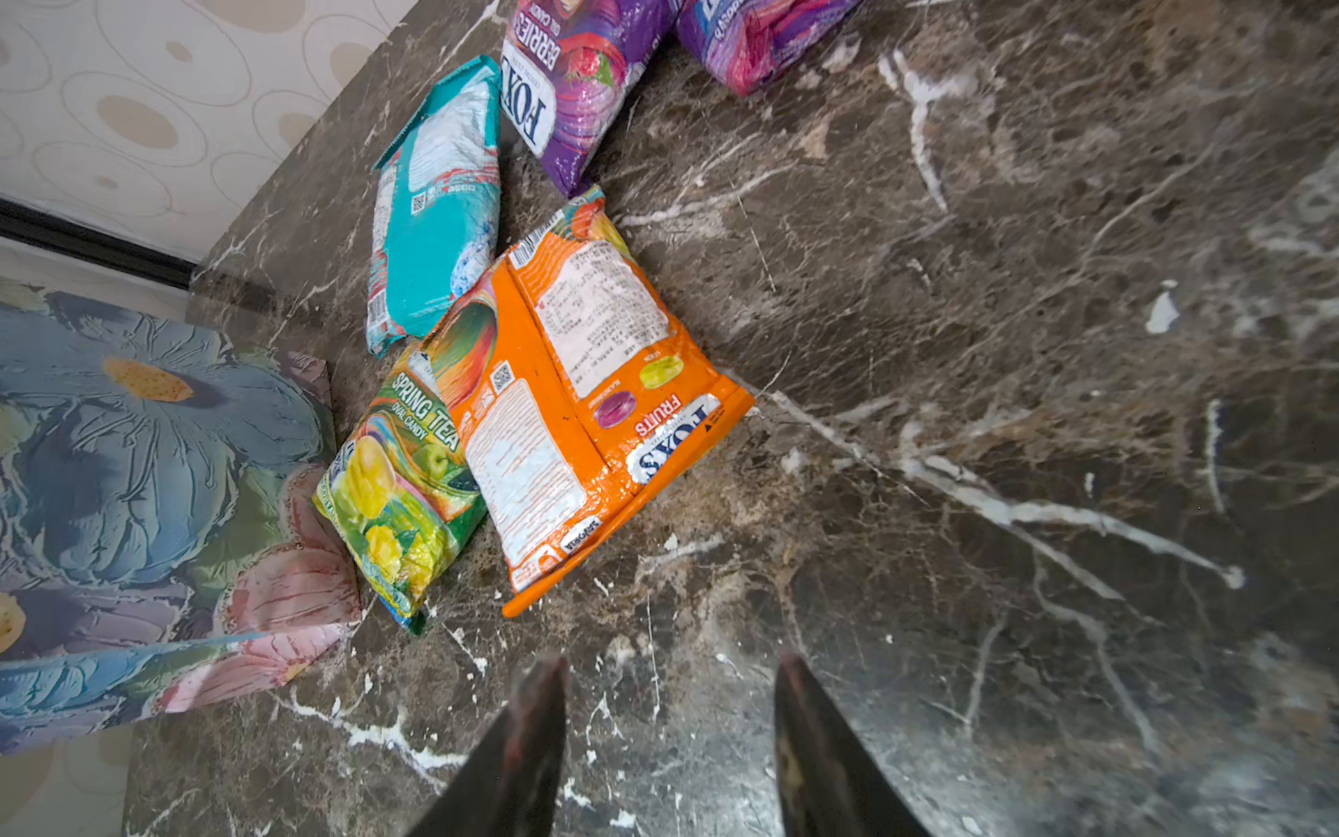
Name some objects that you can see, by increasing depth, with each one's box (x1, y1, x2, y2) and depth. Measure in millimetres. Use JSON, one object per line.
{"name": "purple candy bag", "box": [676, 0, 860, 96], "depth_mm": 194}
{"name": "orange candy bag", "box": [423, 187, 753, 617], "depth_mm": 194}
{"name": "purple candy bag", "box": [501, 0, 681, 197], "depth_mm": 229}
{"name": "green candy bag", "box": [313, 343, 486, 633], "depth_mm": 246}
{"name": "teal candy bag", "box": [365, 56, 500, 356], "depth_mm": 273}

